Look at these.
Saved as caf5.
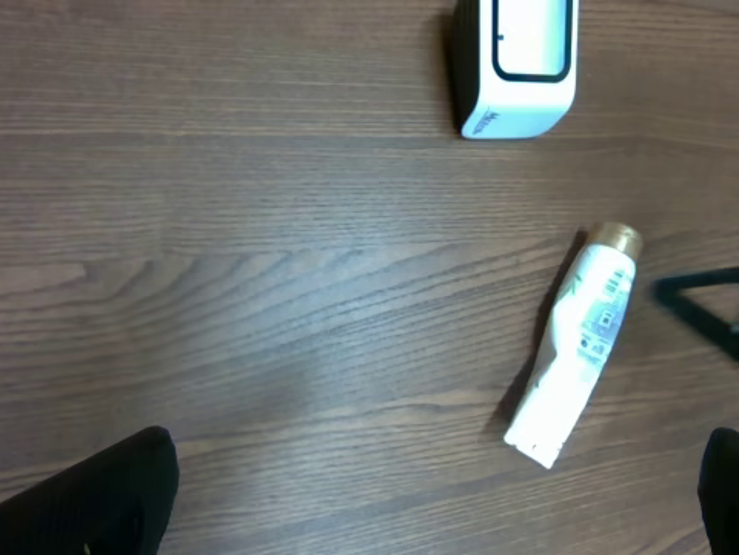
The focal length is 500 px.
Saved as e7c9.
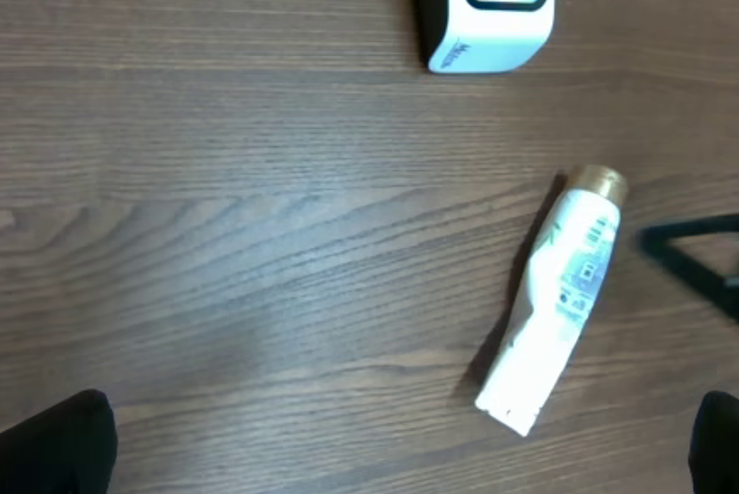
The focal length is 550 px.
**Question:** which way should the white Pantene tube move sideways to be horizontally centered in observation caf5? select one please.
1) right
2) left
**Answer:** 2

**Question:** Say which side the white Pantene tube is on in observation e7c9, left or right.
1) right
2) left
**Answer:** 1

